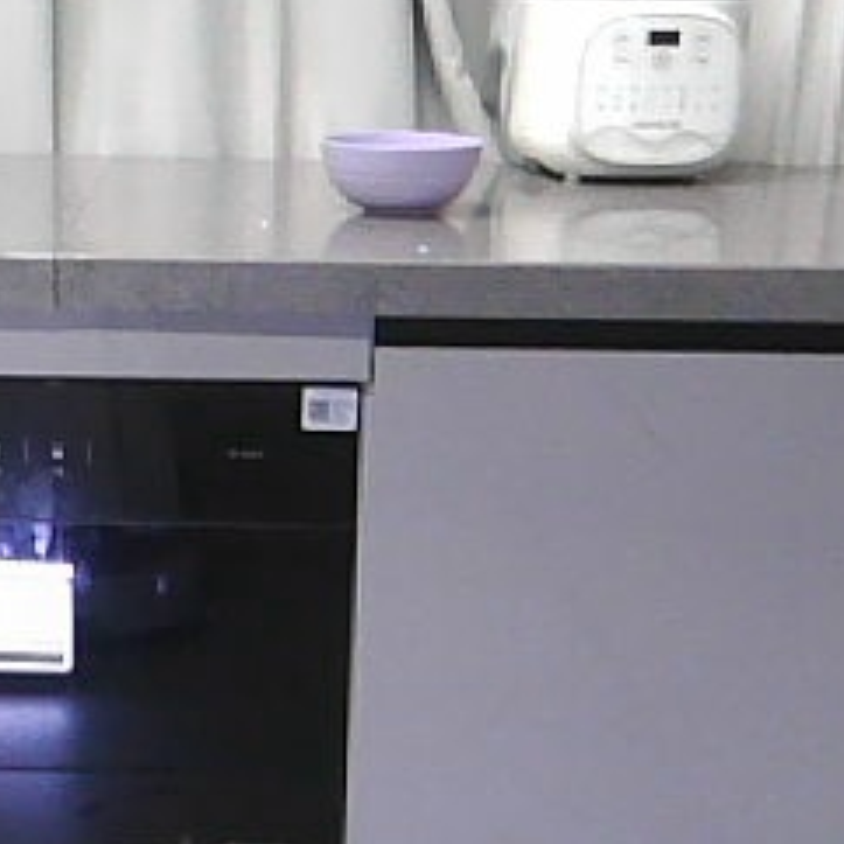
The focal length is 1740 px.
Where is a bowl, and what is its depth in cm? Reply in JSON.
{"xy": [383, 169], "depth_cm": 137.3}
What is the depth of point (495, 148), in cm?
180.9
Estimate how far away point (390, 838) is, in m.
1.38
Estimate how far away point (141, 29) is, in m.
1.79
